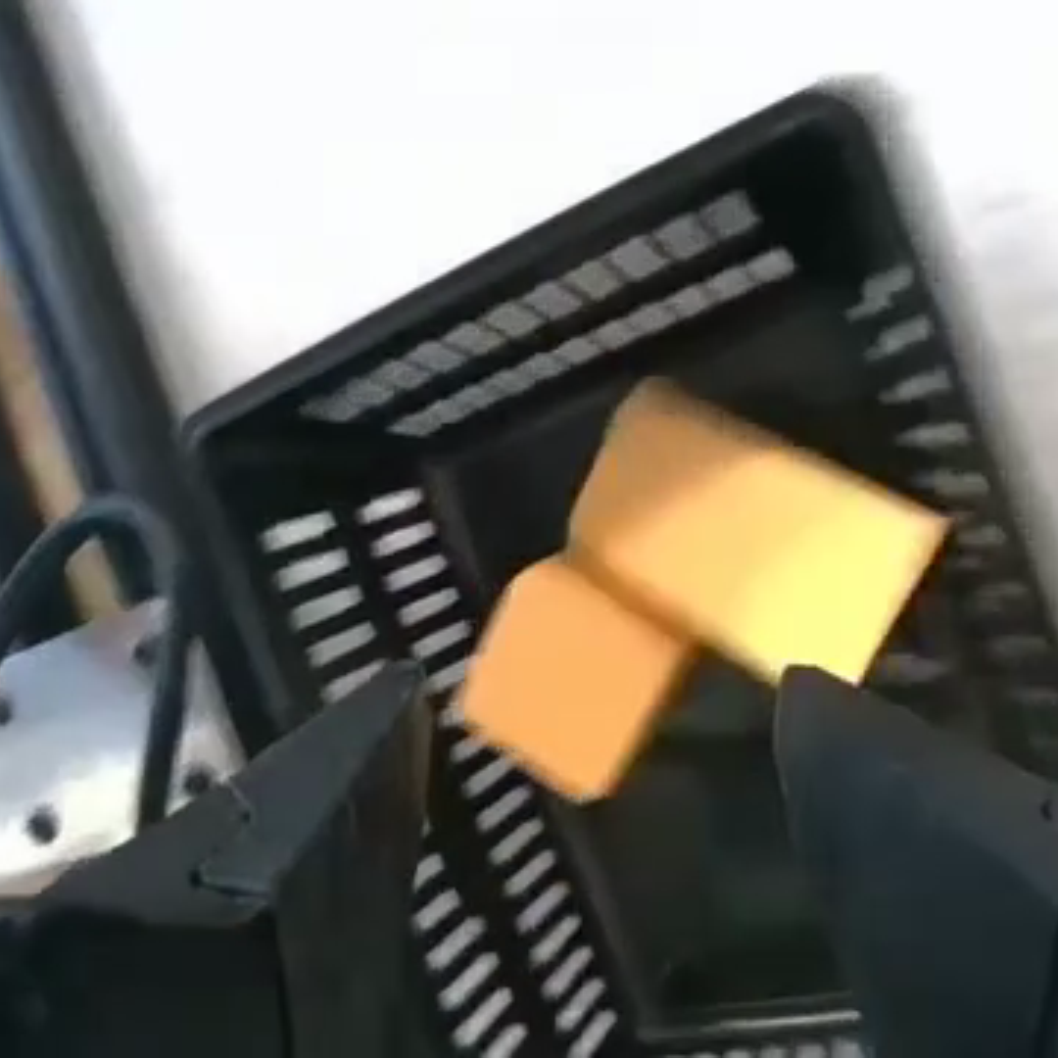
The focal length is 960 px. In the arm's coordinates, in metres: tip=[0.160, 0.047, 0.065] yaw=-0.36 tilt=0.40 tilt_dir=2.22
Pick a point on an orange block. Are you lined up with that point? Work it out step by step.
Orange block: at (724, 574)
Spot straight below the gripper: (671, 630)
Error right in the picture ~ 0.008 m
Error up in the picture ~ 0.009 m
Picture right, in the arm's axes = (cos(yaw), sin(yaw)) = (cos(-0.36), sin(-0.36)) = (0.936, -0.352)
Picture up, in the arm's axes = (-sin(yaw), cos(yaw)) = (0.352, 0.936)
Move = error right * picture right + error up * picture up = 0.008 * (0.936, -0.352) + 0.009 * (0.352, 0.936) = (0.011, 0.006) m
New position = tip + move = (0.160, 0.047) + (0.011, 0.006) = (0.171, 0.053) m
Distance to move = sqrt(0.011**2 + 0.006**2) = 0.013 m
Lined up (within 0.02 m)? 0.013 < 0.02, so yes
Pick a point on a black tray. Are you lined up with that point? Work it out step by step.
Black tray: at (456, 442)
Spot straight below the gripper: (671, 630)
Error right in the picture ~ -0.048 m
Error up in the picture ~ 0.027 m
Picture right, in the arm's axes = (cos(yaw), sin(yaw)) = (cos(-0.36), sin(-0.36)) = (0.936, -0.352)
Picture up, in the arm's axes = (-sin(yaw), cos(yaw)) = (0.352, 0.936)
Move = error right * picture right + error up * picture up = -0.048 * (0.936, -0.352) + 0.027 * (0.352, 0.936) = (-0.035, 0.042) m
New position = tip + move = (0.160, 0.047) + (-0.035, 0.042) = (0.125, 0.089) m
Distance to move = sqrt((-0.035)**2 + 0.042**2) = 0.055 m
Lined up (within 0.02 m)? 0.055 >= 0.02, so no
